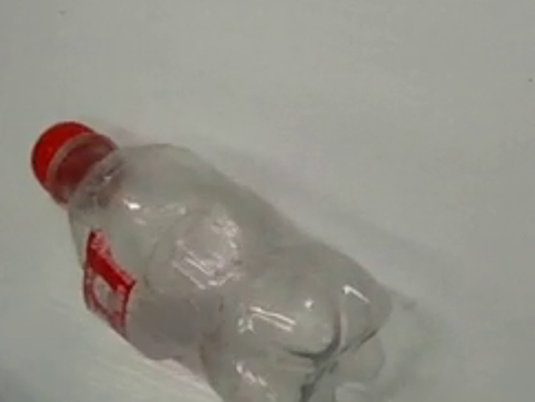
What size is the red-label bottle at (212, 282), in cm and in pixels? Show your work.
True size ≈ 15.4 cm
Opposite edges: (34, 168), (372, 385)
Size in pixels = √((372 - 34)² + (385 - 168)²) = 402 px
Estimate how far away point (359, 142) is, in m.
0.332
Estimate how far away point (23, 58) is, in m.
0.377
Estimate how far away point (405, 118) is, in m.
0.330
